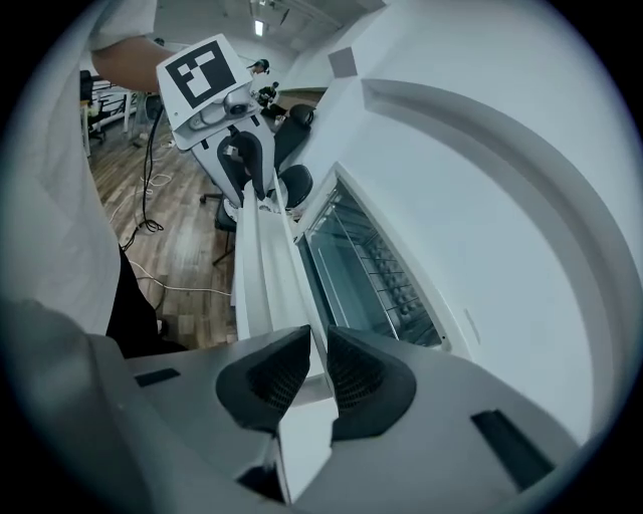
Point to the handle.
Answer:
(265, 261)

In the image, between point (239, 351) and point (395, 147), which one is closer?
point (239, 351)

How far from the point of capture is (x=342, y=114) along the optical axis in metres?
0.79

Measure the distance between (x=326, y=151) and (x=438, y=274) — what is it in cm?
98.3

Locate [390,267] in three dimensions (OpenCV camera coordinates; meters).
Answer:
(0.211, 0.042, 0.431)

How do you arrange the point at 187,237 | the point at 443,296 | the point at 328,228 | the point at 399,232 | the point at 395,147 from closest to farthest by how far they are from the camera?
the point at 443,296 < the point at 399,232 < the point at 328,228 < the point at 395,147 < the point at 187,237

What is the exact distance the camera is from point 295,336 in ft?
0.29

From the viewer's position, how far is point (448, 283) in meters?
0.43

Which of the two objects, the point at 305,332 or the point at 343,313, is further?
the point at 343,313

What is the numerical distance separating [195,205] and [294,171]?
1.06 meters

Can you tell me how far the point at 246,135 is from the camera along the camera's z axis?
14.5 cm

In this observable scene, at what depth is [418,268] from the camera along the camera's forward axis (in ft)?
0.49

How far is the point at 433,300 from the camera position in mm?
132

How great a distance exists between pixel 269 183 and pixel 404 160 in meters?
0.69

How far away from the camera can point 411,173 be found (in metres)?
0.56

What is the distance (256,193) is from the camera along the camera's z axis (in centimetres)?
20.1

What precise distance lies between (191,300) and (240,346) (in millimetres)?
1089

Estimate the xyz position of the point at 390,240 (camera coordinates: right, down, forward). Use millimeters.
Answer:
(88, -16, 180)
